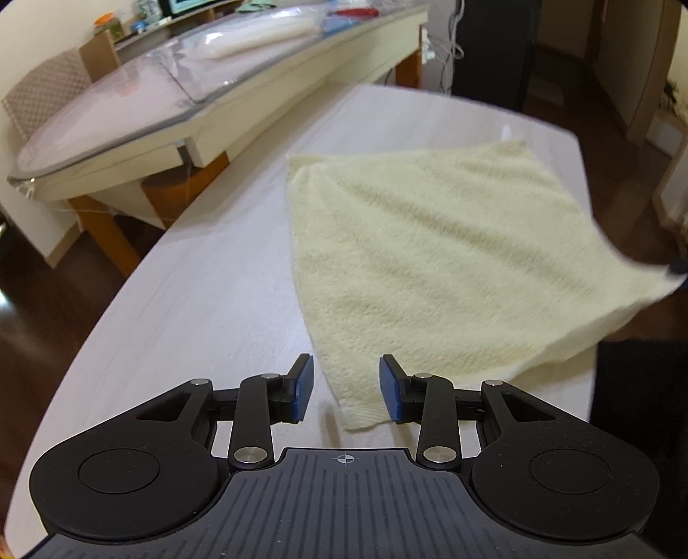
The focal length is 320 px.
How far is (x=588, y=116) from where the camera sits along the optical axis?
1683mm

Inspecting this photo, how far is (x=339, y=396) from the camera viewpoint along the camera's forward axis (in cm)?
18.5

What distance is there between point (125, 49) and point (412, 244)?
1.618 metres

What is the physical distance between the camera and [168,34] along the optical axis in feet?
3.481

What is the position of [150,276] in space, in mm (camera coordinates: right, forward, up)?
(-174, 252, 7)

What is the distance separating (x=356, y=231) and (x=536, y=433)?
214mm

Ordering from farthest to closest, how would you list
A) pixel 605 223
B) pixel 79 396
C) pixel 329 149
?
pixel 605 223, pixel 329 149, pixel 79 396

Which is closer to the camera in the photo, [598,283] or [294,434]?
[294,434]

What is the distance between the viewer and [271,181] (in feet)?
1.005

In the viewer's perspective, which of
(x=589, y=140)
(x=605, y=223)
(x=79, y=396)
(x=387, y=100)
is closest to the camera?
(x=79, y=396)

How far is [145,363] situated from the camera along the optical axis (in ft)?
0.670

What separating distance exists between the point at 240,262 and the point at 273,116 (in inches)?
8.92

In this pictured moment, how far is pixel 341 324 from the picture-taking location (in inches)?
8.33

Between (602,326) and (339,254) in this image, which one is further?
(339,254)

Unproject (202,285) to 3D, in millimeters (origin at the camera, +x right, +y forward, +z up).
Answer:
(-113, 240, -1)

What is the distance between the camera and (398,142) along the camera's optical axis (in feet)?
1.075

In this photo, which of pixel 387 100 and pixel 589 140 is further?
pixel 589 140

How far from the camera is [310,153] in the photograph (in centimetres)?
32.8

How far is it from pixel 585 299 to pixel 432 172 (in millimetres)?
184

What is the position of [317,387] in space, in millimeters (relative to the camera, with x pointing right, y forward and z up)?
(-17, 189, -63)

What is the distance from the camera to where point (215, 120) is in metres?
0.265

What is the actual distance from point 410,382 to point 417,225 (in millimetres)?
173

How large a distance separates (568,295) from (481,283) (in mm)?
76
